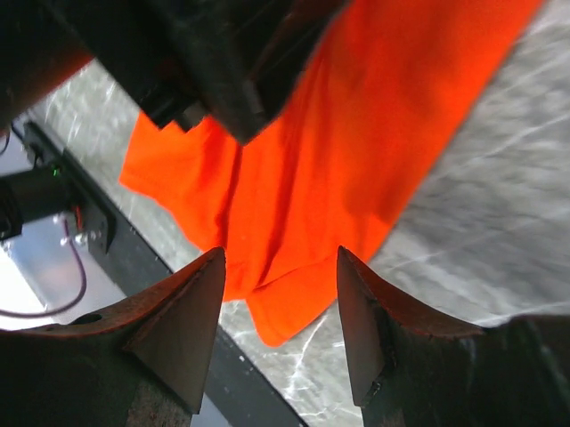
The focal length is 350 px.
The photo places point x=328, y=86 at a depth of 17.3 cm.
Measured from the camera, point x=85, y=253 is 49.5 cm away.
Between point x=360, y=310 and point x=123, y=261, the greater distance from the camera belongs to point x=123, y=261.
